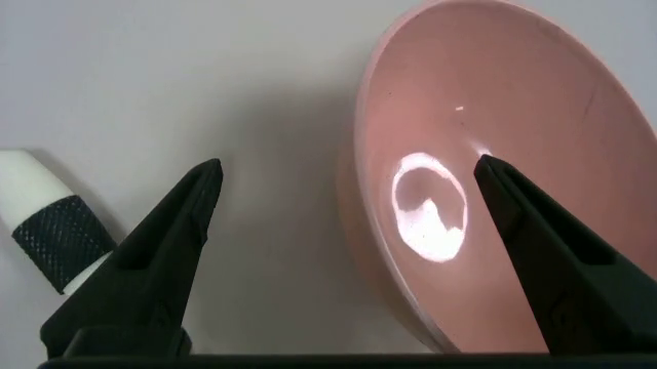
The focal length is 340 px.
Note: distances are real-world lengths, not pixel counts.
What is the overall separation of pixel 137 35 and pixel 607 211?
0.247 m

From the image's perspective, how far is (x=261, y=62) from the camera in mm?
194

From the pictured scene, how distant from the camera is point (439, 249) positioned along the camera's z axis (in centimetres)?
17.9

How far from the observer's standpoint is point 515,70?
0.537 ft

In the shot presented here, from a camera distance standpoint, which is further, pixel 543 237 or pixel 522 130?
pixel 522 130

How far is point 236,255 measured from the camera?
159 mm

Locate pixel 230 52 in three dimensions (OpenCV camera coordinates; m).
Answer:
(-0.055, -0.077, 0.189)

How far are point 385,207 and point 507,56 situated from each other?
0.304ft

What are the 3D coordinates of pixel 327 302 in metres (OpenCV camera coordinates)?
(0.000, 0.057, 0.166)

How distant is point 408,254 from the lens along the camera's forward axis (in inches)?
6.81

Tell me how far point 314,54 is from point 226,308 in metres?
0.152

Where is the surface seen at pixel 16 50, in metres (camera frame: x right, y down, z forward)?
(-0.144, -0.064, 0.156)

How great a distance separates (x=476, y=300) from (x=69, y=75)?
0.736ft

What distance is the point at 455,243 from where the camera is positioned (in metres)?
0.182

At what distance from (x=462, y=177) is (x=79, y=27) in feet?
0.703

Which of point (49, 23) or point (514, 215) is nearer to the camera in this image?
point (514, 215)

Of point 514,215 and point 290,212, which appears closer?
point 514,215

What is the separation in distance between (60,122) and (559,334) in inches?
8.05

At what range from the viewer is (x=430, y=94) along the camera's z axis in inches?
6.77

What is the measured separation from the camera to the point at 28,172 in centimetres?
13.4

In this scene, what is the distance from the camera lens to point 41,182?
0.134 m
